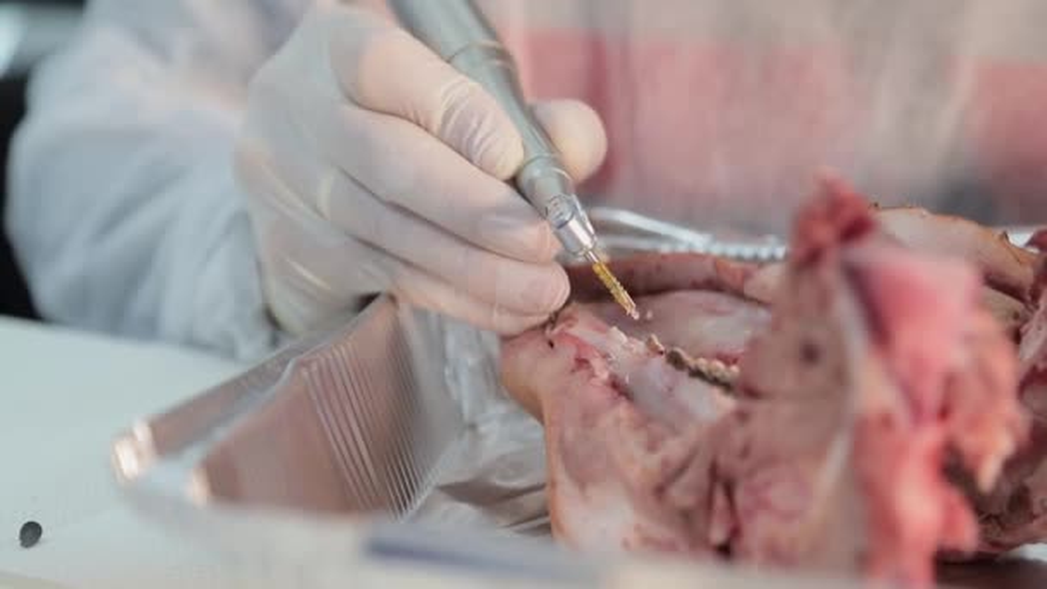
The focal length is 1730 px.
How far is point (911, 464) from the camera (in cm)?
31.3
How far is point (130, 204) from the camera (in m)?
0.682
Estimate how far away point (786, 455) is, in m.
0.340
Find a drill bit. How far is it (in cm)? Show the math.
Pixel: (613, 285)
Edges: (588, 252), (638, 319)
Span in pixels = √((638 - 588)² + (319 - 252)²) = 84 px
Actual span ≈ 2.3 cm
Depth = focal length × actual span / span in pixels = 1730 × 2.3 / 84 = 47.4 cm
